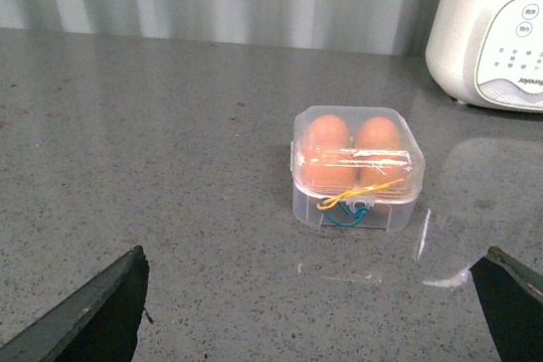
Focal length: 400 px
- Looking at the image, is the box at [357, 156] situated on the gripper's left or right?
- Right for the box at [357, 156].
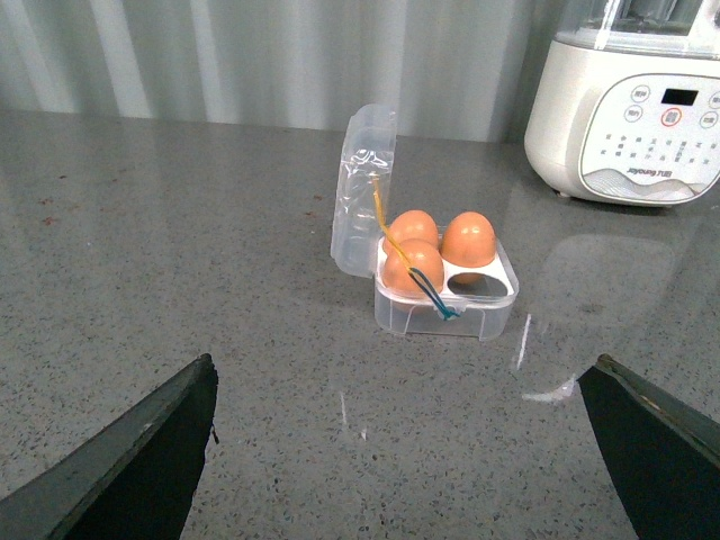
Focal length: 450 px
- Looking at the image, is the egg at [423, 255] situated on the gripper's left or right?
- Right for the egg at [423, 255].
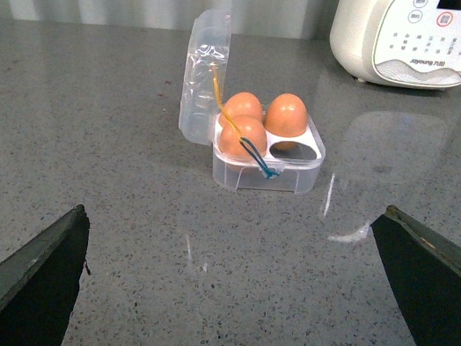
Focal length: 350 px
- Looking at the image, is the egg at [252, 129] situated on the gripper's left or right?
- Right for the egg at [252, 129].
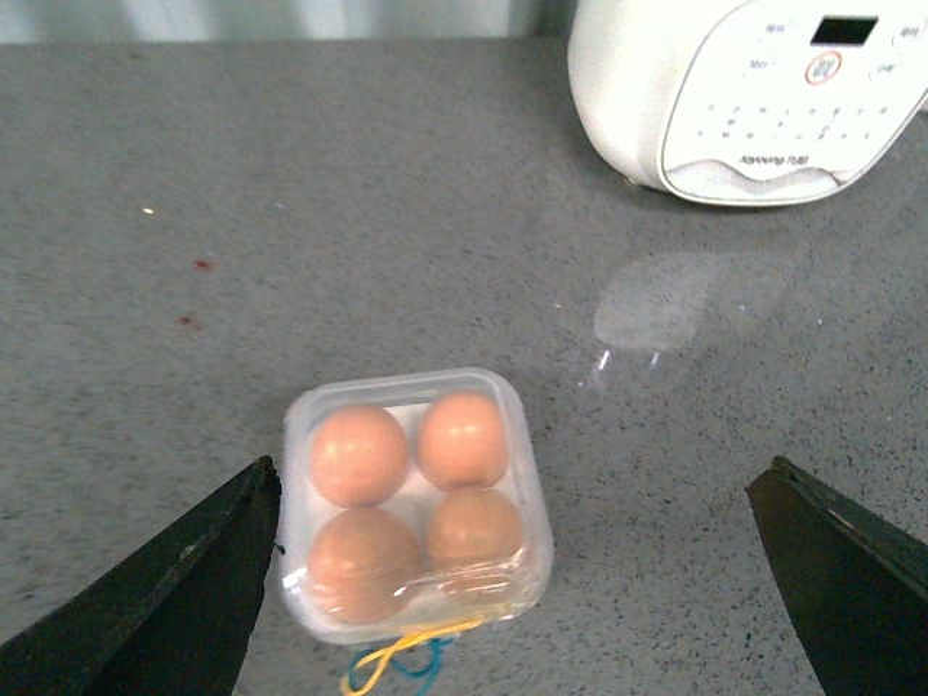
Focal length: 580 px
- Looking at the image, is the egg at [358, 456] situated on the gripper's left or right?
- Left for the egg at [358, 456].
